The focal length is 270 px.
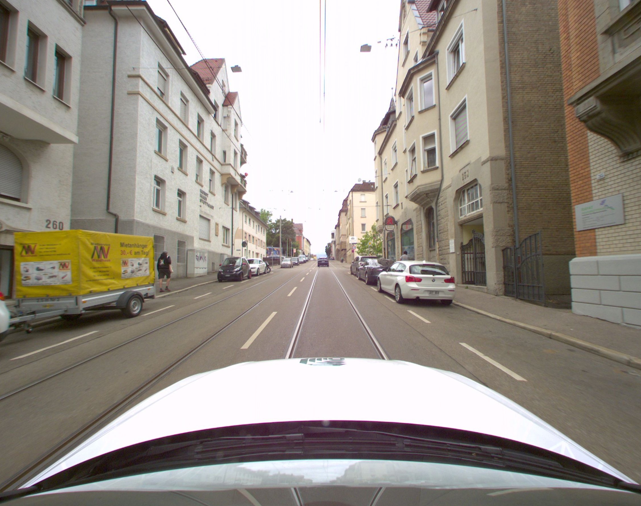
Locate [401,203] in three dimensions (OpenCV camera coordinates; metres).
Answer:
(6.08, -3.66, 20.81)

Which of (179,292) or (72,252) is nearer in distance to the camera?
(72,252)

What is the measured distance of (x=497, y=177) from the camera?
9.82 meters

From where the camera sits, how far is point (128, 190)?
13.1 meters

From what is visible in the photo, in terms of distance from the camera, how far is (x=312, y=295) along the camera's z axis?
34.3 ft

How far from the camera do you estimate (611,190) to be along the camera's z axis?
577 centimetres

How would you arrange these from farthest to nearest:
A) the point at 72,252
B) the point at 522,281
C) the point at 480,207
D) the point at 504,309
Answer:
the point at 480,207
the point at 522,281
the point at 504,309
the point at 72,252

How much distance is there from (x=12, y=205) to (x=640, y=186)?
15.2m

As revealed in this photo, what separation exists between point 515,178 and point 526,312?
17.1 ft

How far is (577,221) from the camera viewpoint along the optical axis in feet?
21.3

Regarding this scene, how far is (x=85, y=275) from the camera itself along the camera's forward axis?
5.92m

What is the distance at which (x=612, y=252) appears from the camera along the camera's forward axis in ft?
18.9

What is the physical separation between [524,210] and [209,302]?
37.5ft

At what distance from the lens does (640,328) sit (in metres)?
5.19

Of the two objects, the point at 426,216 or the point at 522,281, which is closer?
the point at 522,281

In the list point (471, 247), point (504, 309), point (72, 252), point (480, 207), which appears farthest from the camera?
point (471, 247)

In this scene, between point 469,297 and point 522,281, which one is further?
point 469,297

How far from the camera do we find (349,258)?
60.4 metres

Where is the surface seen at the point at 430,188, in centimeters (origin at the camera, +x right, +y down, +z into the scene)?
(568, -329, 1429)

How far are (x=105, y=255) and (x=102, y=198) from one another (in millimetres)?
8972

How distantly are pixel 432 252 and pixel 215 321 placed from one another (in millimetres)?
12987

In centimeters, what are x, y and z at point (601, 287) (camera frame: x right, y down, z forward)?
(602, 73, 592)

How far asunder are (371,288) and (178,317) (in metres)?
8.33
